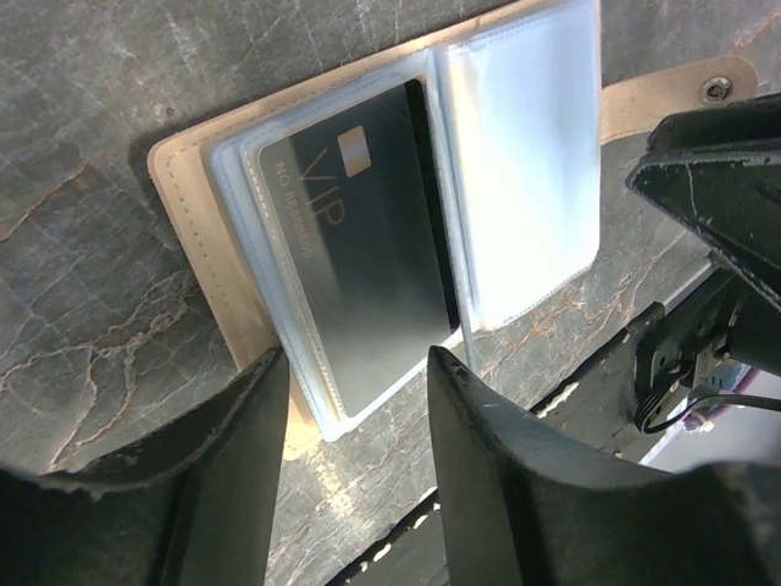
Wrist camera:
the black card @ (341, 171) depth (inches): 5.3
